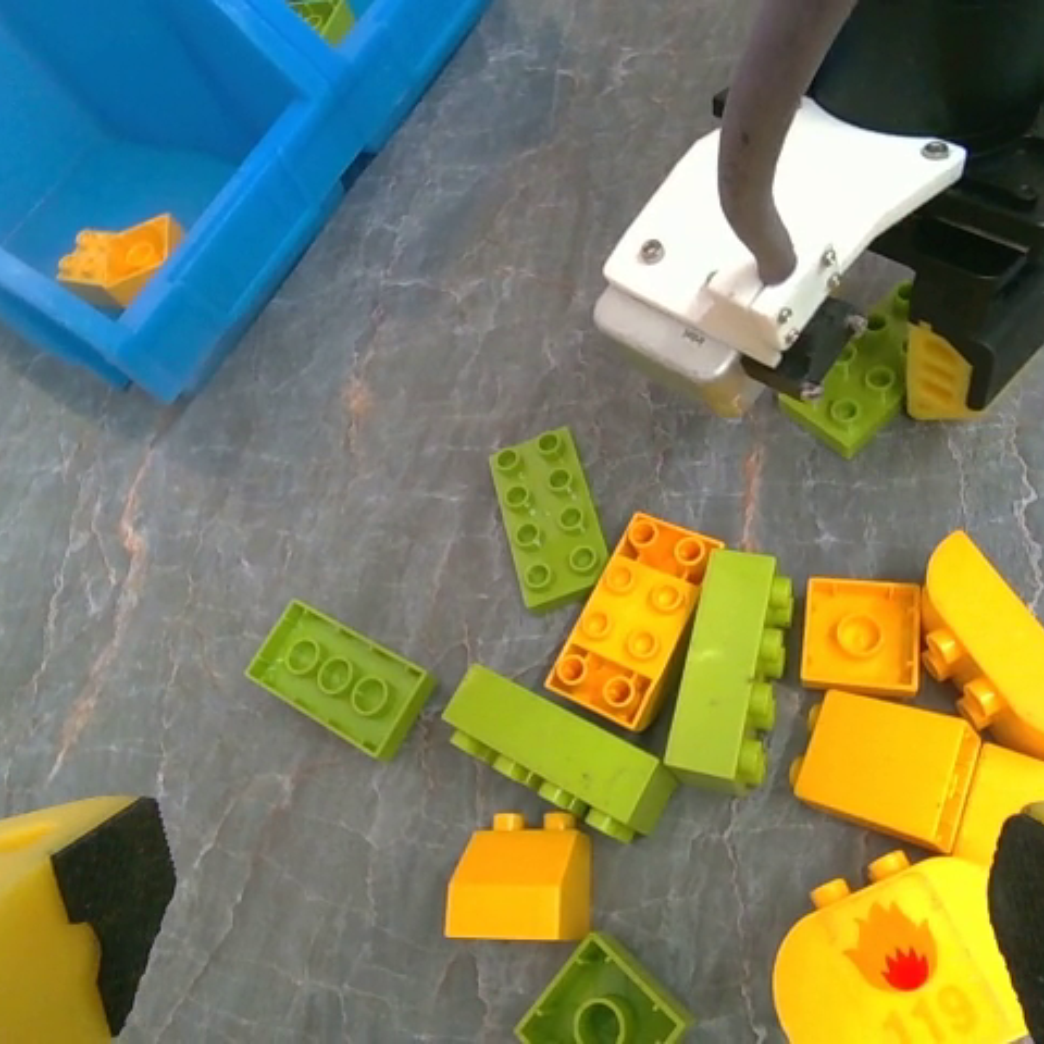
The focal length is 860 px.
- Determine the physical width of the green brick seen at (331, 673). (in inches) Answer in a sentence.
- The green brick seen at (331, 673) has a width of 1.2 inches.
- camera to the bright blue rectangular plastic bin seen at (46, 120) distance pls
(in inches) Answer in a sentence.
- Looking through the camera, the bright blue rectangular plastic bin seen at (46, 120) is about 18.7 inches away.
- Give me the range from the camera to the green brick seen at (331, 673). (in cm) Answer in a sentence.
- The green brick seen at (331, 673) lies at roughly 29.4 centimetres from the camera.
